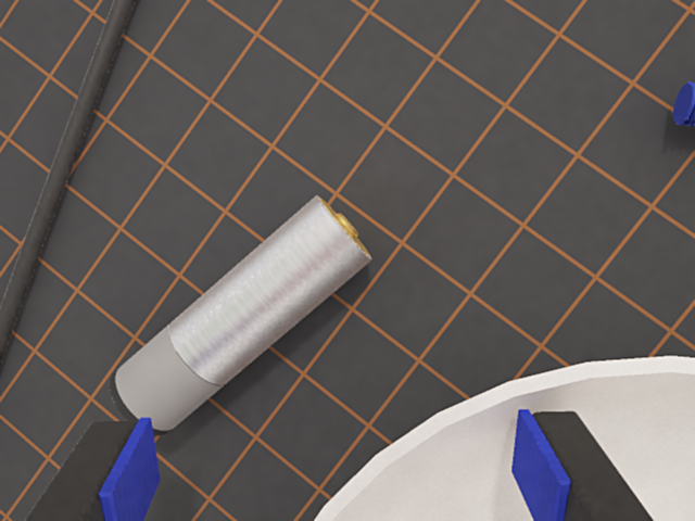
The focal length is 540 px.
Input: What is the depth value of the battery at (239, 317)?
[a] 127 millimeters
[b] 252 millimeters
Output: a
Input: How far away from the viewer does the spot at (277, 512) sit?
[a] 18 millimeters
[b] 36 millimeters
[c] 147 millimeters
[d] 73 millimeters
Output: c
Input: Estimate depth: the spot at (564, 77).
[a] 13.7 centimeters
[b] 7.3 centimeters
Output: a
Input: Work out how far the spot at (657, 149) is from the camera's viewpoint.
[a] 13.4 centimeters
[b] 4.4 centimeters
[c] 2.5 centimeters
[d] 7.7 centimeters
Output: a
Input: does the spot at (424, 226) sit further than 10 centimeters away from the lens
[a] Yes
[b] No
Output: a
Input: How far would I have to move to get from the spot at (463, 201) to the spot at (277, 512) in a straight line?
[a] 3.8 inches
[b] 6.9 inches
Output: a
